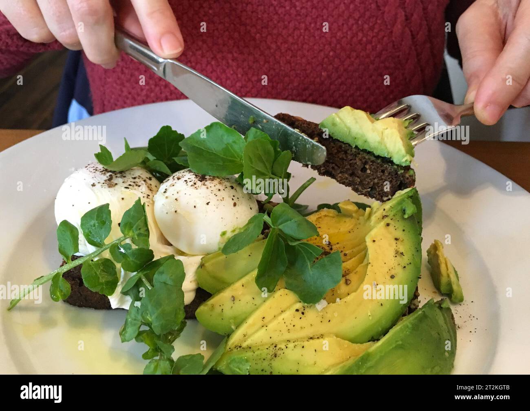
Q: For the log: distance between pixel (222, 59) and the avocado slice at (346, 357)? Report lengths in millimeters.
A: About 214 millimeters.
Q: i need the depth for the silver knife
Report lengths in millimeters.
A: About 380 millimeters.
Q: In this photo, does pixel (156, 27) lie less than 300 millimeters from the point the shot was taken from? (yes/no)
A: No.
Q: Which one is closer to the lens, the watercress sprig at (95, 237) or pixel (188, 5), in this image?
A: The watercress sprig at (95, 237).
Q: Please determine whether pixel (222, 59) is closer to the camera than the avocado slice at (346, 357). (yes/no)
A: No.
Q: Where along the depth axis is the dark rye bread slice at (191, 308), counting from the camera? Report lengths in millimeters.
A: About 358 millimeters.
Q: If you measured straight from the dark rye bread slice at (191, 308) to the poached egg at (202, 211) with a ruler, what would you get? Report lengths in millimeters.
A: About 48 millimeters.
